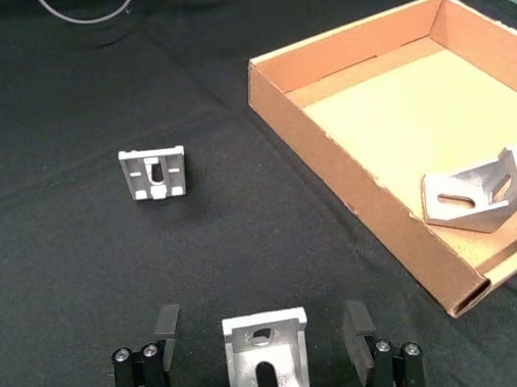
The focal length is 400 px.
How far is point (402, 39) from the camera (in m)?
0.355
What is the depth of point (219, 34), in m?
0.378
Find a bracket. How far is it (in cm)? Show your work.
Pixel: (476, 197)
Opposite edges: (467, 168), (489, 232)
Size in pixels = sqrt((489 - 467)**2 + (232 - 168)**2) = 68 px
Real size ~ 4.0 cm
Depth = focal length * real size / size in pixels = 400 * 4.0 / 68 = 23.5 cm
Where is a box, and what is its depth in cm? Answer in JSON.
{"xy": [424, 87], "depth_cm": 32.7}
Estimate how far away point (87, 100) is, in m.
0.317
